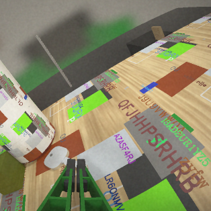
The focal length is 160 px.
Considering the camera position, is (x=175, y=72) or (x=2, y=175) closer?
(x=2, y=175)

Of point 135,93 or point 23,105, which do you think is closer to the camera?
point 23,105

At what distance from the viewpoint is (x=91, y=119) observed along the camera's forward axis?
17.4cm

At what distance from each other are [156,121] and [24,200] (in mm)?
143

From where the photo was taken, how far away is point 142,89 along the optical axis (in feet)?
0.573

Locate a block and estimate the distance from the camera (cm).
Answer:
(4, 173), 11.6 cm

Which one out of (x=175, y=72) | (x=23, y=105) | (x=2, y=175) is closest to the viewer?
(x=2, y=175)

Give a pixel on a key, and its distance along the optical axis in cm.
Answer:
[58, 158], 14.0 cm

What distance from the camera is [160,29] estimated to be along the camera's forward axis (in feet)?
5.145

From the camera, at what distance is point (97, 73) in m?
2.779

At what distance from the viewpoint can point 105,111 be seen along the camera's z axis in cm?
17.3

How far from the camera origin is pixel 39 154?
15.2cm

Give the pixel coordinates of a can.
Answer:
(4, 109)

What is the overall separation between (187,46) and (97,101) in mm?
163

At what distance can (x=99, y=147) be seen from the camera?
0.440 ft

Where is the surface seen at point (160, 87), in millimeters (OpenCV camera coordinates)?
(61, -20, 162)

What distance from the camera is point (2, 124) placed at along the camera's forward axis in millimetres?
123

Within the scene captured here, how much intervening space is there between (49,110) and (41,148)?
10.4 centimetres

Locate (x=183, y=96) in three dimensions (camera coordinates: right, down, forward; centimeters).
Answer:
(7.5, -0.9, 13.5)

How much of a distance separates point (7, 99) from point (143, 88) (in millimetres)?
145
